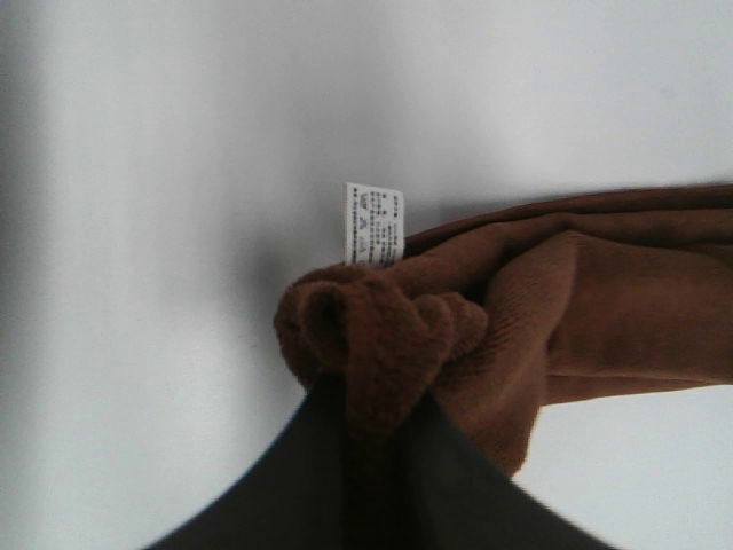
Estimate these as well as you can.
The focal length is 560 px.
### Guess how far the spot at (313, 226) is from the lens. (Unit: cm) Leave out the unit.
28.2

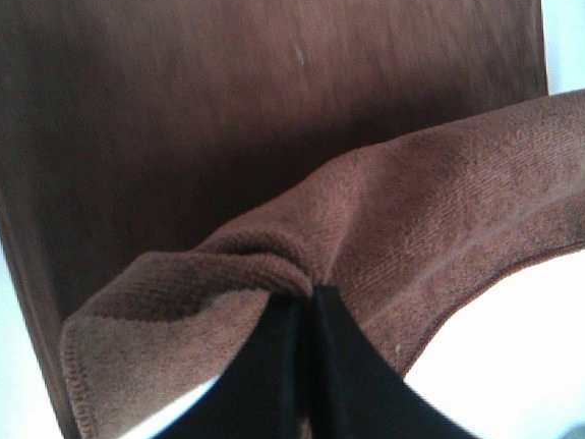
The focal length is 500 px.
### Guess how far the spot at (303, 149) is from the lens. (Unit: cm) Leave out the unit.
24.1

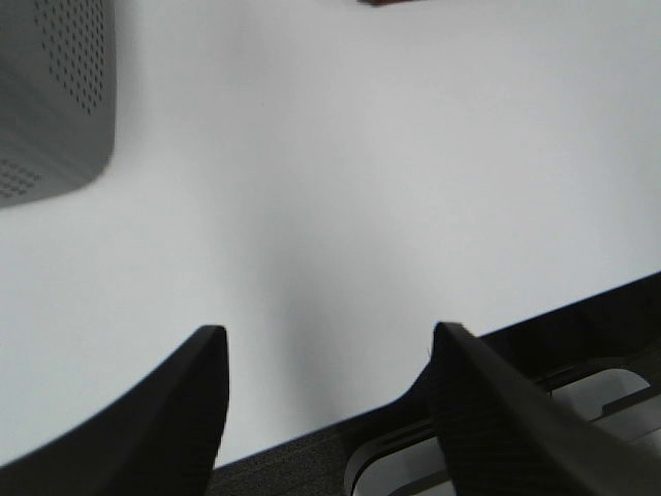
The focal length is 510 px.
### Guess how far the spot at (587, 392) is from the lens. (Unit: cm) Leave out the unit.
83.9

